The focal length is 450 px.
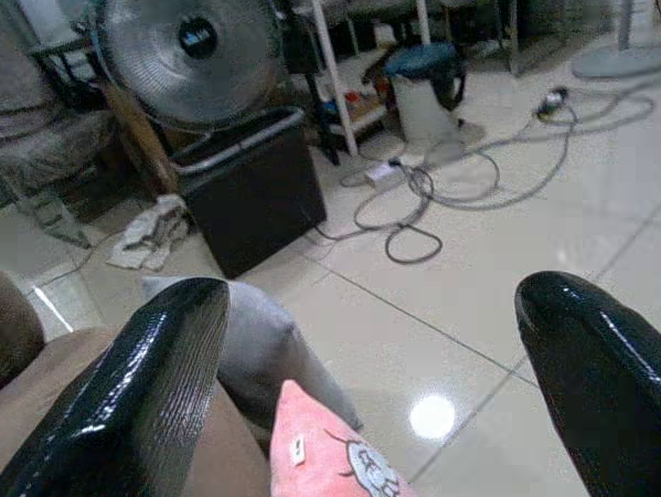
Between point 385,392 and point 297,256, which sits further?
point 297,256

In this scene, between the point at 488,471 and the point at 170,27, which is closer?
the point at 488,471

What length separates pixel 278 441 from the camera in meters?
0.403

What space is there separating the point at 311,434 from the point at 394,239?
87.3cm

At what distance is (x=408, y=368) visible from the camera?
2.940ft

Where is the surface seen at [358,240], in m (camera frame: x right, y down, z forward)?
(0.078, -0.024, 1.286)

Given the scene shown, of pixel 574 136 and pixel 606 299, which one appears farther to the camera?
pixel 574 136

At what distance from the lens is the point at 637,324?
0.242 feet

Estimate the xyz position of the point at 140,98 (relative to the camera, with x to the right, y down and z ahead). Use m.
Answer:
(-0.475, -0.374, 1.137)

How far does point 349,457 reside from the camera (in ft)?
1.380

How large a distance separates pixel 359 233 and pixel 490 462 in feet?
2.408

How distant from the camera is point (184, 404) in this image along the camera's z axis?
76 millimetres

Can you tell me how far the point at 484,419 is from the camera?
2.540ft

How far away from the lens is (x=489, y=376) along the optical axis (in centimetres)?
83.5

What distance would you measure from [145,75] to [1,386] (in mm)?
798

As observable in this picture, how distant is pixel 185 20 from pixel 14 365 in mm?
871

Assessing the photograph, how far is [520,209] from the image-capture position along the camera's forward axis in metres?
1.190
